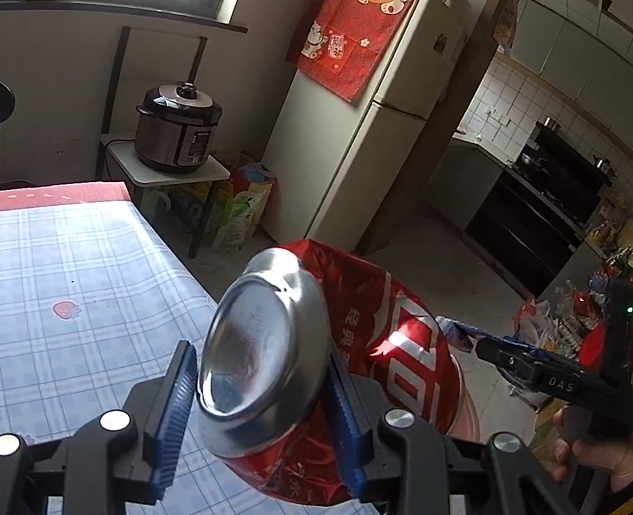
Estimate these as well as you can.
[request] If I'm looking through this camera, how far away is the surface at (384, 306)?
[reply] 0.137 meters
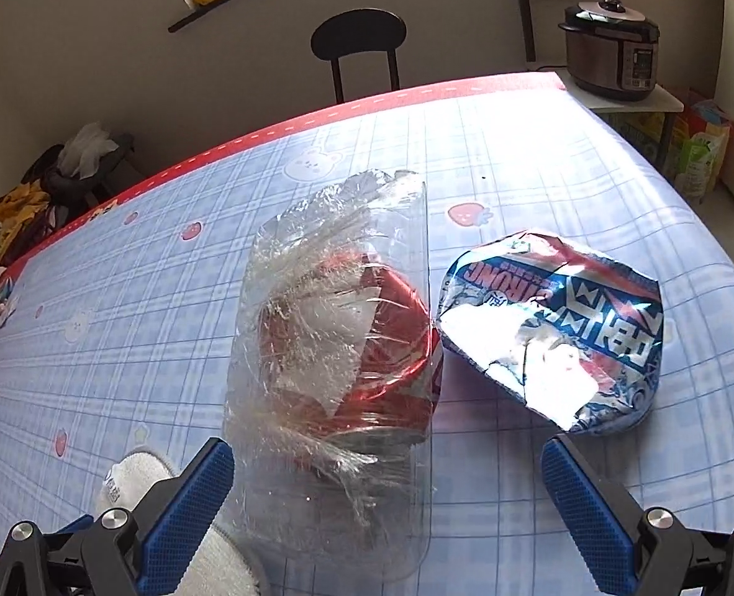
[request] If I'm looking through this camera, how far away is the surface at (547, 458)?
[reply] 0.100 meters
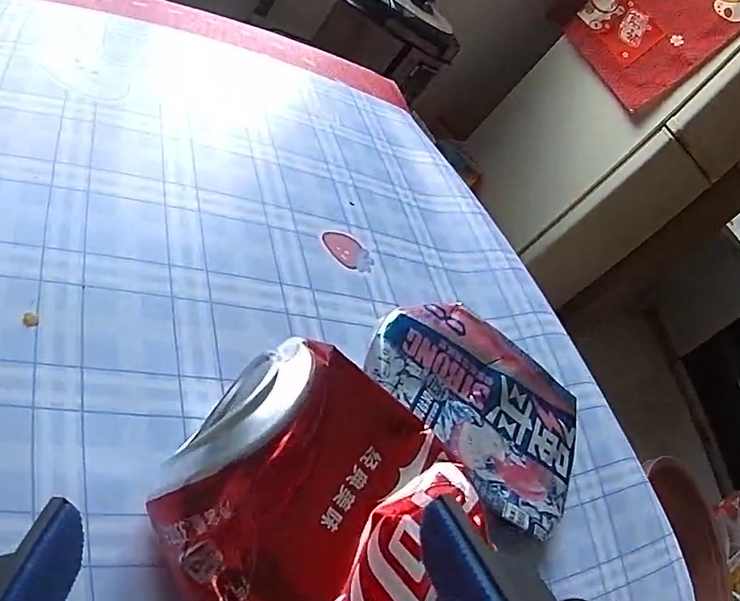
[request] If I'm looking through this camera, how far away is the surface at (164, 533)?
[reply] 0.127 meters
